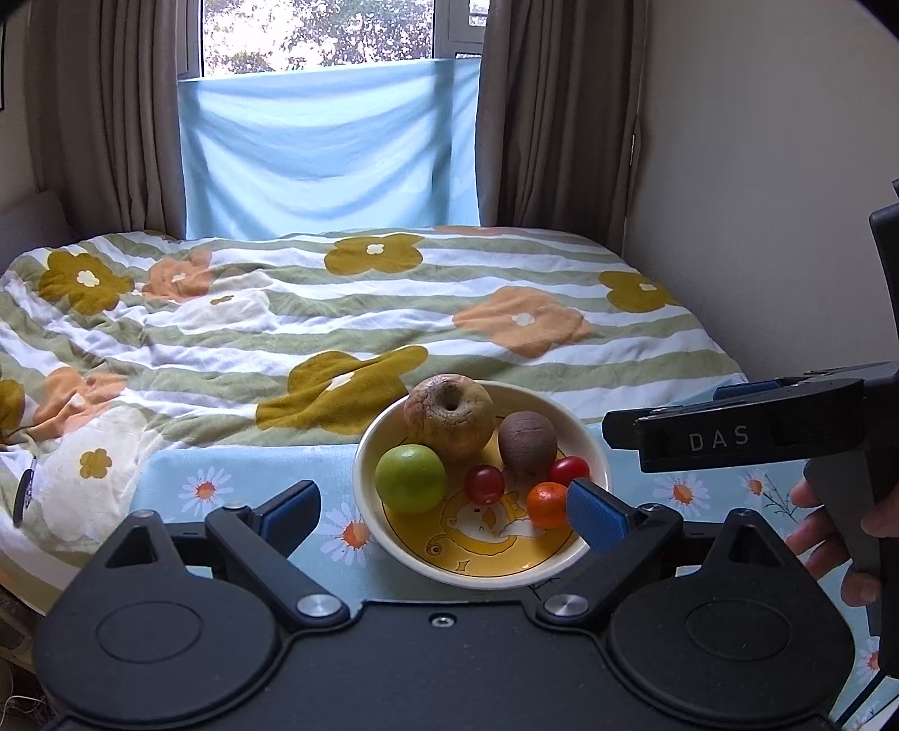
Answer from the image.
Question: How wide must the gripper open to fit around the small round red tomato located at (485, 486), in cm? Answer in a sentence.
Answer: The true width of the small round red tomato located at (485, 486) is 3.1 cm.

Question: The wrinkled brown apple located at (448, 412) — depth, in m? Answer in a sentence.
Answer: The distance between the lens and the wrinkled brown apple located at (448, 412) is 0.318 m.

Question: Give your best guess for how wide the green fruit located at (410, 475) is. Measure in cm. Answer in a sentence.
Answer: The width of the green fruit located at (410, 475) is 5.1 cm.

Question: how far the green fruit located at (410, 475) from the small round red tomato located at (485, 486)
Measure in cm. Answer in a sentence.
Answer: distance from the green fruit located at (410, 475) to the small round red tomato located at (485, 486) is roughly 5.9 cm

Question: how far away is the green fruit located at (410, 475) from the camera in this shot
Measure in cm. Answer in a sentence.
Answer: The distance between the lens and the green fruit located at (410, 475) is 28.7 cm.

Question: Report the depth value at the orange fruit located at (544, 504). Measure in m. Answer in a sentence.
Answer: The camera is separated from the orange fruit located at (544, 504) by 0.287 m.

